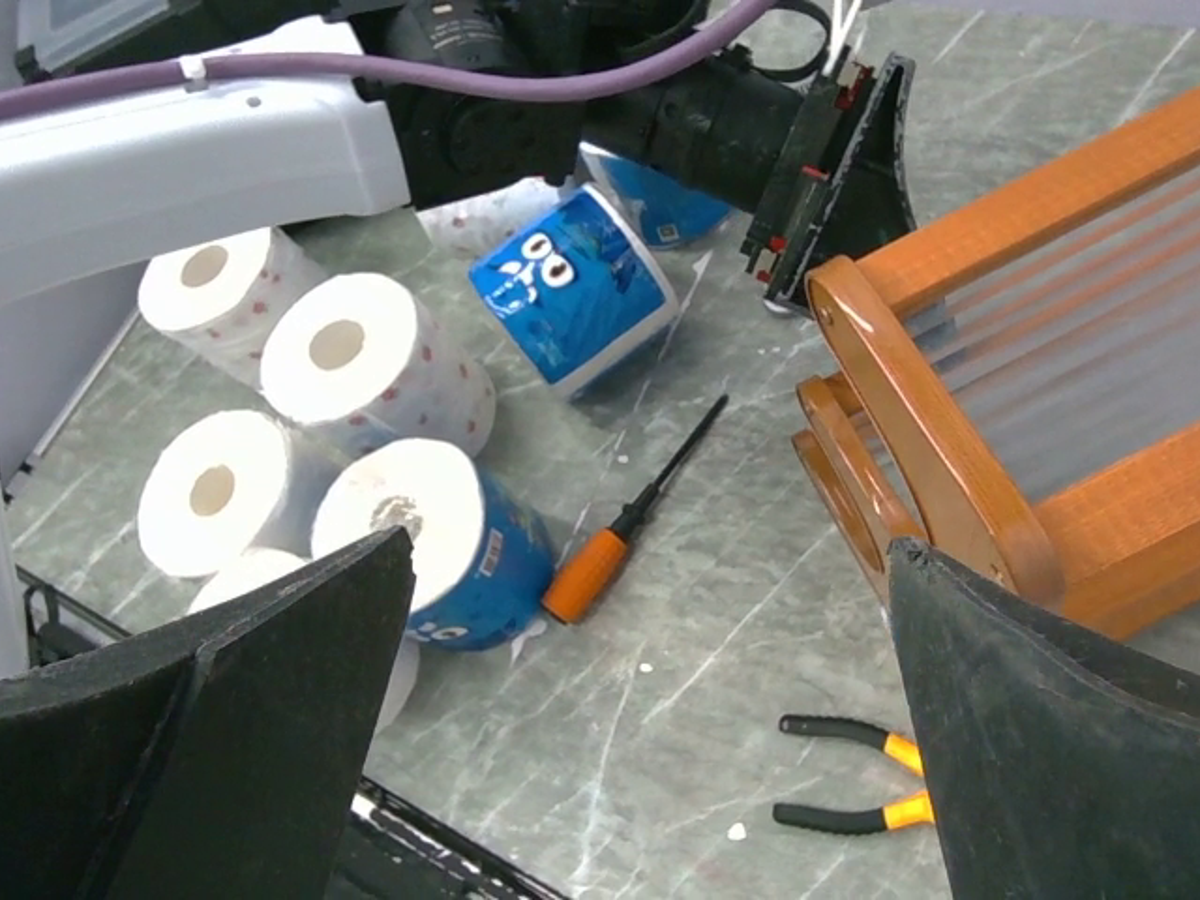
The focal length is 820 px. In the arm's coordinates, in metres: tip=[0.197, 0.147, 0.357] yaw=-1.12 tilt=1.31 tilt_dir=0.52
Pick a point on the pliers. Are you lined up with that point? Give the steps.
Pliers: at (906, 814)
Where the gripper would land if lowered straight down: (834, 728)
Error right in the picture ≈ 0.034 m
Error up in the picture ≈ -0.044 m
Picture right, in the arm's axes = (cos(yaw), sin(yaw)) = (cos(-1.12), sin(-1.12)) = (0.436, -0.900)
Picture up, in the arm's axes = (-sin(yaw), cos(yaw)) = (0.900, 0.436)
Move = error right * picture right + error up * picture up = 0.034 * (0.436, -0.900) + (-0.044) * (0.900, 0.436) = (-0.025, -0.050) m
Target = tip + move = (0.197, 0.147) + (-0.025, -0.050) = (0.172, 0.097) m
Distance to move = sqrt((-0.025)^2 + (-0.050)^2) = 0.056 m
Lined up (within 0.02 m)? 0.056 >= 0.02, so no
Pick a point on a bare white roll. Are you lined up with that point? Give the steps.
Bare white roll: at (375, 383)
Where the gripper would land if lowered straight down: (834, 728)
Error right in the picture ≈ -0.248 m
Error up in the picture ≈ 0.194 m
Picture right, in the arm's axes = (cos(yaw), sin(yaw)) = (cos(-1.12), sin(-1.12)) = (0.436, -0.900)
Picture up, in the arm's axes = (-sin(yaw), cos(yaw)) = (0.900, 0.436)
Move = error right * picture right + error up * picture up = -0.248 * (0.436, -0.900) + 0.194 * (0.900, 0.436) = (0.066, 0.308) m
Target = tip + move = (0.197, 0.147) + (0.066, 0.308) = (0.263, 0.455) m
Distance to move = sqrt(0.066^2 + 0.308^2) = 0.315 m
Lined up (within 0.02 m)? 0.315 >= 0.02, so no
